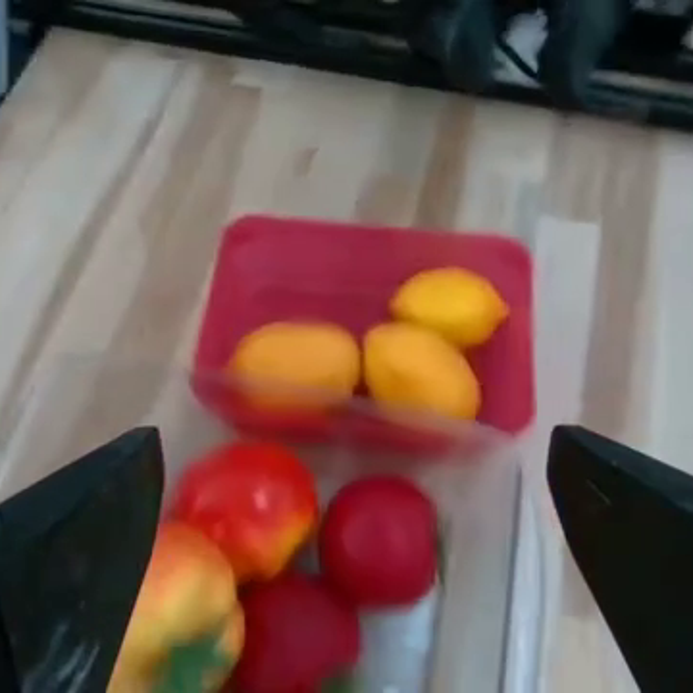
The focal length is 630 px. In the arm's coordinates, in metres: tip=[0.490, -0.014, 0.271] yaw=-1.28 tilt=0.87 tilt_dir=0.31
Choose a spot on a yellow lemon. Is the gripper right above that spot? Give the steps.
Yellow lemon: pixel (447, 299)
Where the gripper would land: (324, 612)
Error right in the image ≈ 0.075 m
Error up in the image ≈ 0.174 m
Image right, in the arm's axes = (cos(yaw), sin(yaw)) = (cos(-1.28), sin(-1.28)) = (0.287, -0.958)
Image up, in the arm's axes = (-sin(yaw), cos(yaw)) = (0.958, 0.287)
Move = error right × image right + error up × image up = 0.075 × (0.287, -0.958) + 0.174 × (0.958, 0.287) = (0.188, -0.022) m
Goal = tip + move = (0.490, -0.014) + (0.188, -0.022) = (0.678, -0.036) m
Length of the move = √(0.188² + (-0.022)²) = 0.189 m
Lined up (within 0.02 m)? 0.189 ≥ 0.02, so no
